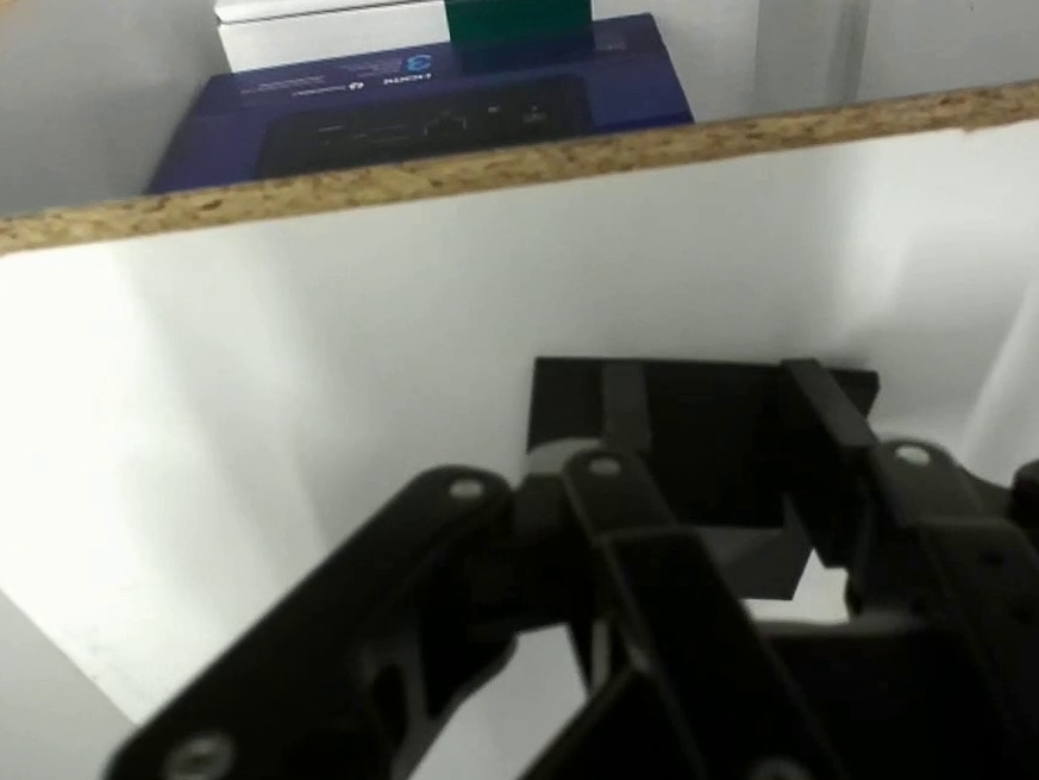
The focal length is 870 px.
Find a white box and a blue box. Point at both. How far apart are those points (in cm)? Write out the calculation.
White box: pixel (294, 19), depth ≈ 32.9 cm
Blue box: pixel (432, 99), depth ≈ 30.1 cm
Difference in the image plane ≈ 6.9 cm
Depth difference = 32.9 − 30.1 = 2.8 cm
Distance = √(difference in the image plane² + depth difference²) = √(6.9² + 2.8²) = 7.4 cm
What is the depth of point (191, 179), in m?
0.280
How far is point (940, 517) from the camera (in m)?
0.105
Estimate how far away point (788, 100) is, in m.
0.430
